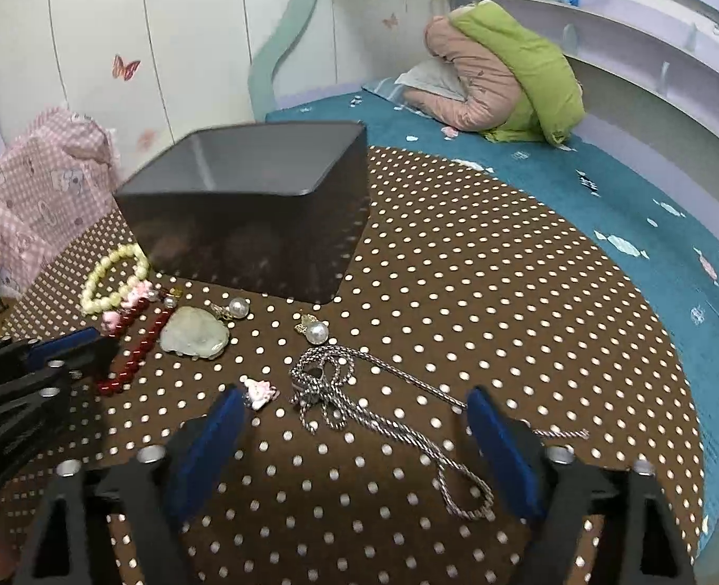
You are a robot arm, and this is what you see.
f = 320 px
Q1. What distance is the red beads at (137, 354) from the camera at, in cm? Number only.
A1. 15.1

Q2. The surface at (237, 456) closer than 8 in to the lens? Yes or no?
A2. yes

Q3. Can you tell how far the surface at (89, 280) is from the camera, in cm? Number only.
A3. 19.3

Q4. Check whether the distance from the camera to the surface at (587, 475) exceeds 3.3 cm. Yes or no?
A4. yes

